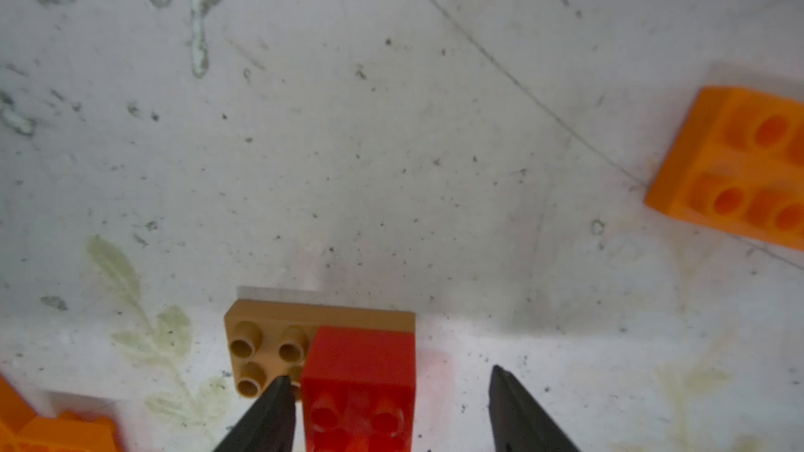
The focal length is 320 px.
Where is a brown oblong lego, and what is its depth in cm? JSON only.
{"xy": [270, 330], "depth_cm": 10.4}
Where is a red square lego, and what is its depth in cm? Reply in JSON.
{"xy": [358, 381], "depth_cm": 8.4}
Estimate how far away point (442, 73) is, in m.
0.084
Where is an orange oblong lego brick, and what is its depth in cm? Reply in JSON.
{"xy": [750, 175], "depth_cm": 7.9}
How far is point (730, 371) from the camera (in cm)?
11.0
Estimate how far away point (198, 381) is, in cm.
12.7
